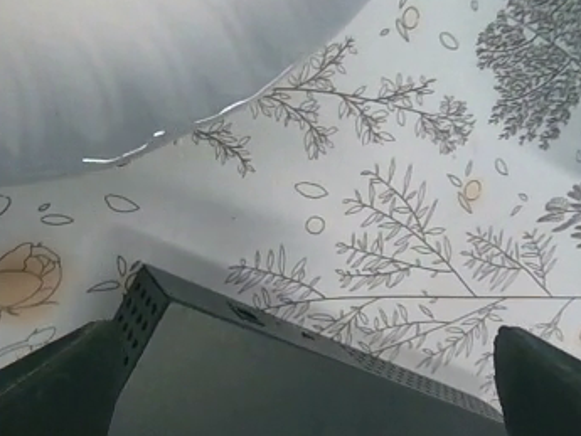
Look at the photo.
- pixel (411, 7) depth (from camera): 19.5 centimetres.
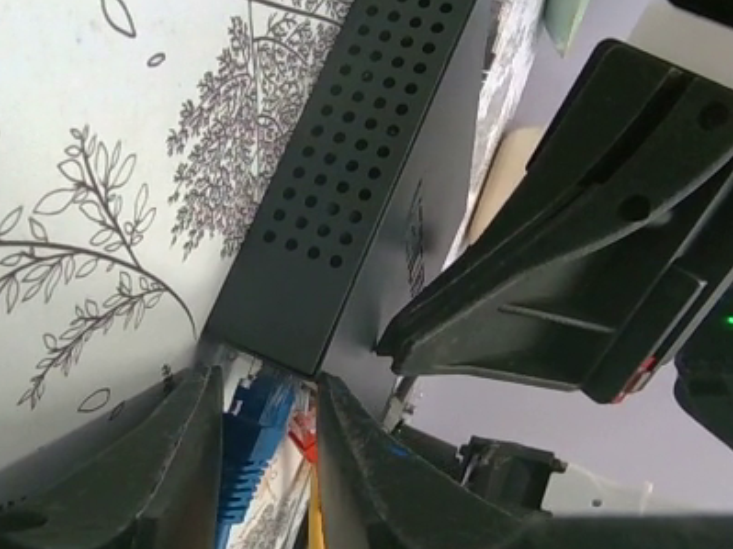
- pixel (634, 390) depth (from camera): 24.7 centimetres.
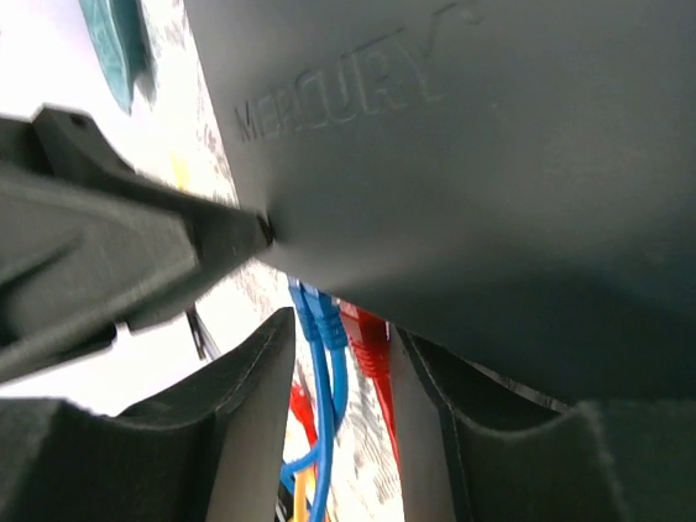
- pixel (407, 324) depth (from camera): 11.0 centimetres.
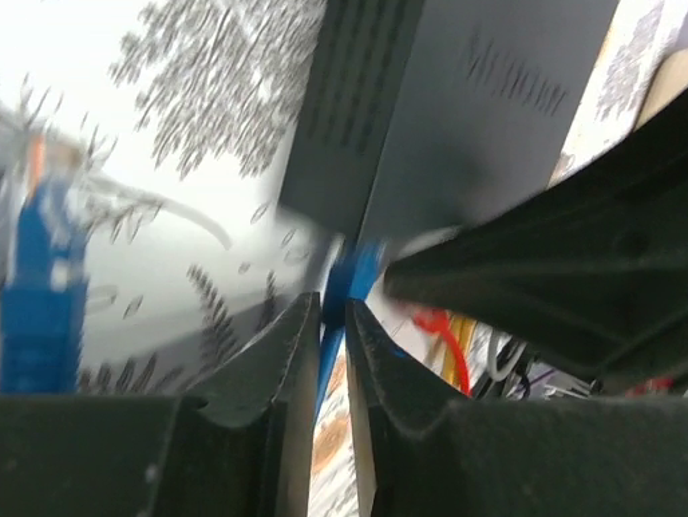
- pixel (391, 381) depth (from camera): 8.6 centimetres.
